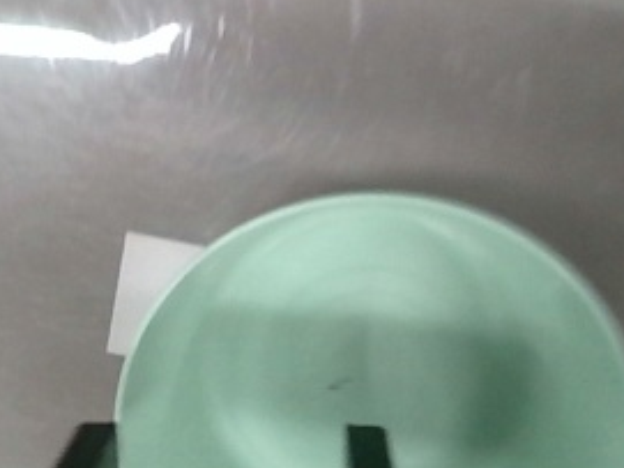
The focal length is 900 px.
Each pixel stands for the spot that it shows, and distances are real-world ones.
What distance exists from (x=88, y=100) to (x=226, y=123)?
38 mm

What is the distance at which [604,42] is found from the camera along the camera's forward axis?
0.781 ft

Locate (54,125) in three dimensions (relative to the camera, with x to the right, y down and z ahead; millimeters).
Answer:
(-71, -30, 242)

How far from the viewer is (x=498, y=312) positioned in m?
0.238

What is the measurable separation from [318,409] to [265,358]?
2.1cm

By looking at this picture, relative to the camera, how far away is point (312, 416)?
24.9 cm

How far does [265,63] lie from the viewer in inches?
9.40

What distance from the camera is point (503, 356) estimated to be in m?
0.241

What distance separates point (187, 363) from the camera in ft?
0.772

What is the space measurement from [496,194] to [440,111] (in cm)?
2.8

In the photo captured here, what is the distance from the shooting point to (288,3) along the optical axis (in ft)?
0.772

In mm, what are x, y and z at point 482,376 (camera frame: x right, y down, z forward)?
(45, 38, 244)

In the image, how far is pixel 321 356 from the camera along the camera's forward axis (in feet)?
0.806

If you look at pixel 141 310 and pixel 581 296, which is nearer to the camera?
pixel 581 296

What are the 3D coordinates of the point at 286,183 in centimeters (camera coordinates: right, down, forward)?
(-0.7, -1.4, 24.6)

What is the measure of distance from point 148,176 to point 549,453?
127 mm

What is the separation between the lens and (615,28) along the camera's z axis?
237mm

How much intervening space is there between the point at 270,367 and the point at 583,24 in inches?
4.92

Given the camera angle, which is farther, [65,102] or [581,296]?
[65,102]

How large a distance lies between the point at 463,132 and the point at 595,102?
36 mm
